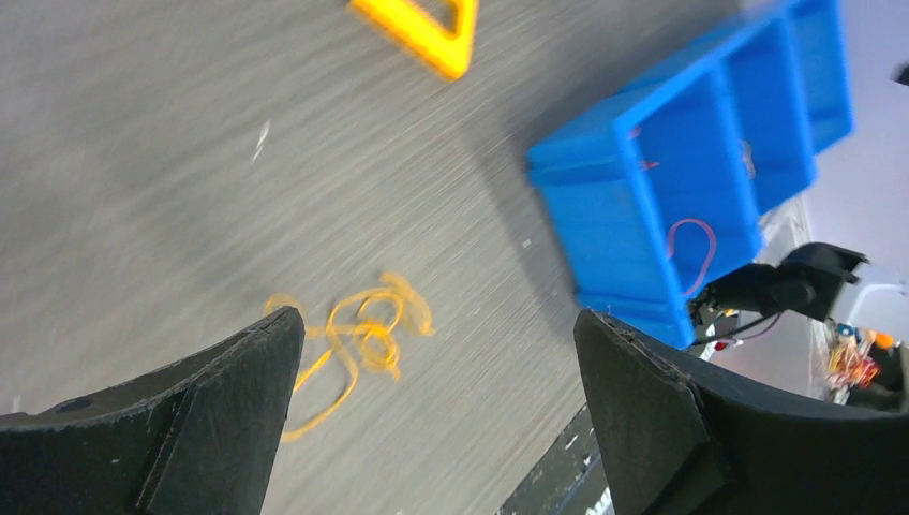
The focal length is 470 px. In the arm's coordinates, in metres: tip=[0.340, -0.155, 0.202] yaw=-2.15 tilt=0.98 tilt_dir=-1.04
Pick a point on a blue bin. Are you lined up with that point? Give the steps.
Blue bin: pixel (610, 163)
Spot straight below the gripper: (288, 279)
Gap right in the image ≈ 0.210 m
Gap up in the image ≈ 0.083 m
Image right, in the arm's axes = (cos(yaw), sin(yaw)) = (cos(-2.15), sin(-2.15)) = (-0.547, -0.837)
Image up, in the arm's axes = (-sin(yaw), cos(yaw)) = (0.837, -0.547)
Move = gap right × image right + gap up × image up = 0.210 × (-0.547, -0.837) + 0.083 × (0.837, -0.547) = (-0.045, -0.221) m
New position = tip + move = (0.340, -0.155) + (-0.045, -0.221) = (0.295, -0.376) m
Length of the move = √((-0.045)² + (-0.221)²) = 0.226 m
Lined up (within 0.02 m)? 0.226 ≥ 0.02, so no
